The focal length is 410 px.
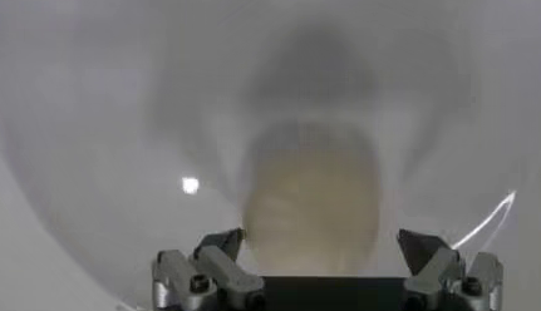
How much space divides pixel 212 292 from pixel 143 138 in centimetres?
13.0

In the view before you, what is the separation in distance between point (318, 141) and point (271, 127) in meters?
0.03

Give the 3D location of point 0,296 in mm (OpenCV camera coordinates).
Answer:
(-162, 85, 262)

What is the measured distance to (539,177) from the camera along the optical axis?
0.27 meters

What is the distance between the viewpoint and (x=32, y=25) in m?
0.23

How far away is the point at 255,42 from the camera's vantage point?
24.4cm

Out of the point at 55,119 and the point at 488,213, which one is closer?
the point at 55,119

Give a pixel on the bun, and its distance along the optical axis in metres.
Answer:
(313, 200), 0.255 metres

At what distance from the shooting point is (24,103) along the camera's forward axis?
0.768ft

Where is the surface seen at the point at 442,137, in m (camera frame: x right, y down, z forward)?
(0.112, -0.012, 0.258)

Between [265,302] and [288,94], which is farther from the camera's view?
[288,94]

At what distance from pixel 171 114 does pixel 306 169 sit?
0.09 m

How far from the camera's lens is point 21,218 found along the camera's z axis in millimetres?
256

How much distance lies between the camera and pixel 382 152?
258 mm

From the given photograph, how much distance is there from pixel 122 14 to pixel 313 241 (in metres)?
0.17

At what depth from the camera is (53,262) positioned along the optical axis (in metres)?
0.26

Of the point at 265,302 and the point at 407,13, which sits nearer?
the point at 265,302

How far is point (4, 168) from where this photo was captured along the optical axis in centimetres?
25.1
